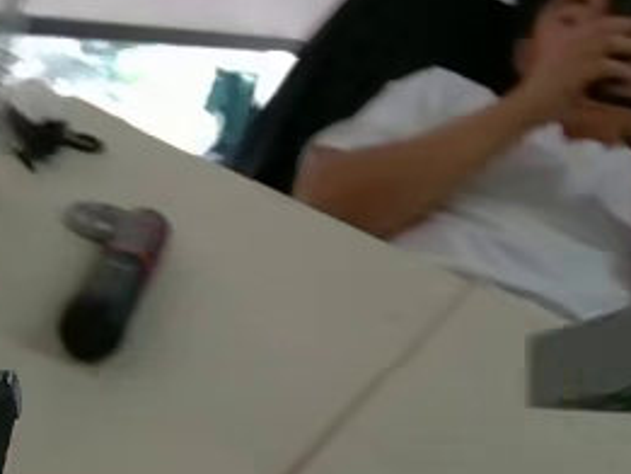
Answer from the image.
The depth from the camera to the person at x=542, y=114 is 92.1 centimeters.
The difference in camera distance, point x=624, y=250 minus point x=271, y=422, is 58.9 centimeters.
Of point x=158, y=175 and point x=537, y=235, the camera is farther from point x=537, y=235.
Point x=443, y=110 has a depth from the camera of 111.1 centimeters.
